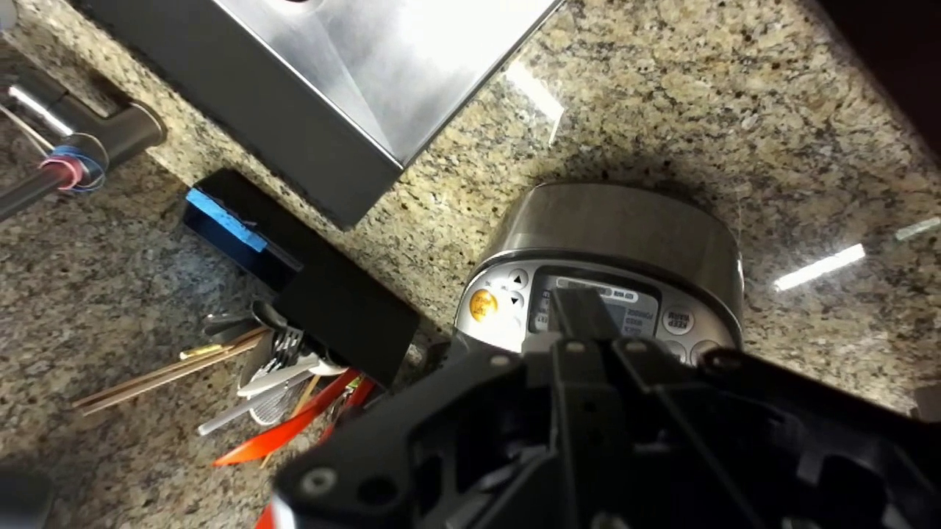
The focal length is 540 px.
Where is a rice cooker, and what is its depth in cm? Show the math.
Position in the image: (619, 239)
Endpoints: (479, 262), (742, 278)
Span in the image = sqrt((742 - 479)^2 + (278 - 262)^2) = 263 px
True span ≈ 20.1 cm
Depth = focal length * true span / span in the image = 540 * 20.1 / 263 = 41.3 cm
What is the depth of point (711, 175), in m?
0.454
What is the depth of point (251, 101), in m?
0.640
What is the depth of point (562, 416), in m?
0.095
